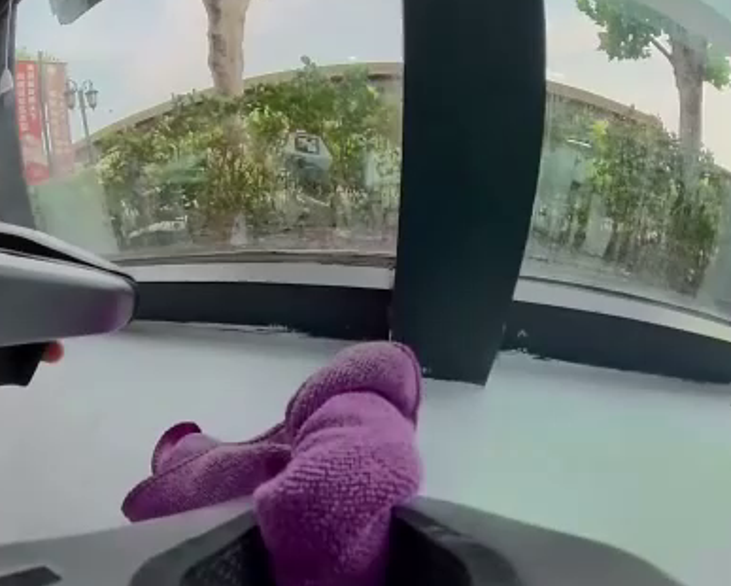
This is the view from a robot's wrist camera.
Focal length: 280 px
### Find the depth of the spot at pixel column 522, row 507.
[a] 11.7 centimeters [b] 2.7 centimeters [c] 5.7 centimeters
a

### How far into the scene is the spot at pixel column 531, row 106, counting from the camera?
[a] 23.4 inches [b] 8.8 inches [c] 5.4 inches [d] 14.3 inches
c

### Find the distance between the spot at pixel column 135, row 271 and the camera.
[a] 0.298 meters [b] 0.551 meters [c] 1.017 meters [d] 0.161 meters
a

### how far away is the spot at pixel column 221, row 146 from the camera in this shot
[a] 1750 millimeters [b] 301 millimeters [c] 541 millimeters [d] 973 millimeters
b

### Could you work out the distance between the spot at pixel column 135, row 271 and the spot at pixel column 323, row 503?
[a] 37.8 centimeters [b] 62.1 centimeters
a

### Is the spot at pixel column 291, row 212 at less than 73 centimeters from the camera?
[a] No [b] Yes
b

